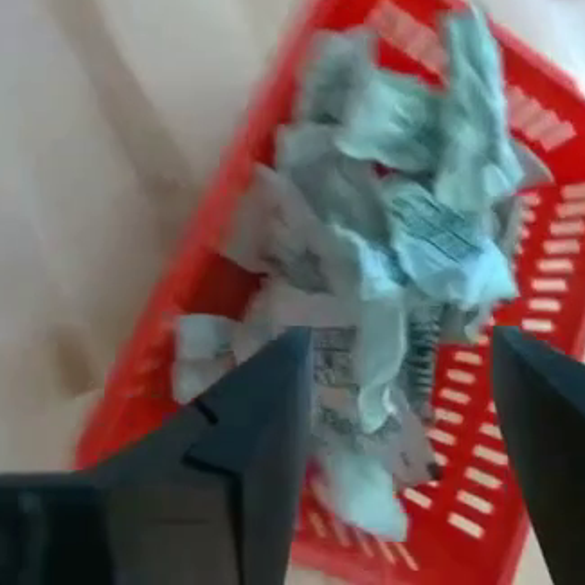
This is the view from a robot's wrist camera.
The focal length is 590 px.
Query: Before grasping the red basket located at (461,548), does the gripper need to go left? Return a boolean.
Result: false
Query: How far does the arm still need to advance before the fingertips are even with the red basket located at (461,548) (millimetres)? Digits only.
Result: 29
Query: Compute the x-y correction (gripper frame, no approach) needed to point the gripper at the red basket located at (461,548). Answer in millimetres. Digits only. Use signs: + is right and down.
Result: (18, 77)
